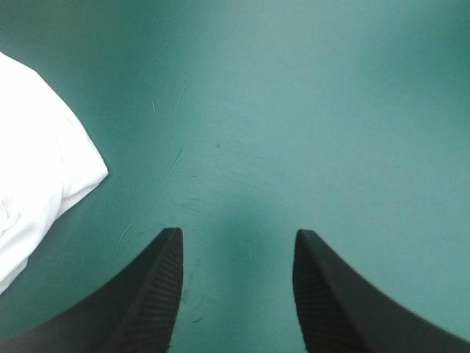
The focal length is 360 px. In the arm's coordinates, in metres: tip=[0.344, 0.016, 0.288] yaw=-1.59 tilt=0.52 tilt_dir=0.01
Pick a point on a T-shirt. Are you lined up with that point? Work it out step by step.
T-shirt: at (37, 162)
Spot straight below the gripper: (237, 230)
Gap right in the picture: about -0.182 m
Gap up in the picture: about 0.057 m
Picture right, in the arm's axes = (cos(yaw), sin(yaw)) = (cos(-1.59), sin(-1.59)) = (-0.019, -1.000)
Picture up, in the arm's axes = (-sin(yaw), cos(yaw)) = (1.000, -0.019)
Move = gap right * picture right + gap up * picture up = -0.182 * (-0.019, -1.000) + 0.057 * (1.000, -0.019) = (0.060, 0.181) m
Goal = tip + move = (0.344, 0.016) + (0.060, 0.181) = (0.404, 0.197) m
Length of the move = sqrt(0.060^2 + 0.181^2) = 0.191 m
Lined up (within 0.02 m)? 0.191 >= 0.02, so no
